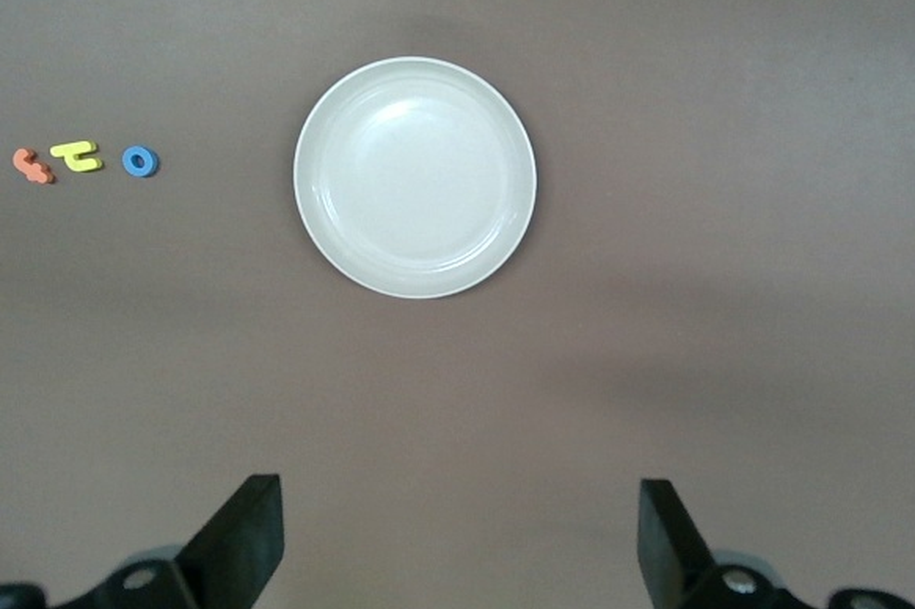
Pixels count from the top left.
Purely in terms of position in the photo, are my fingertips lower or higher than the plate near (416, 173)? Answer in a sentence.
In the photo, the fingertips appear lower than the plate near (416, 173).
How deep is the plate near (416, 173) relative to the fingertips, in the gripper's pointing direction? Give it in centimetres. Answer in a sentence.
The approach depth from the fingertips to the plate near (416, 173) is about 36.8 centimetres.
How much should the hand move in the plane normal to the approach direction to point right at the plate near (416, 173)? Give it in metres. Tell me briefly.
Shift 0.062 metres left and 0.101 metres up.
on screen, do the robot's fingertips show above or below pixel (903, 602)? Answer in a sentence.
The robot's fingertips appear above pixel (903, 602) in the photo.
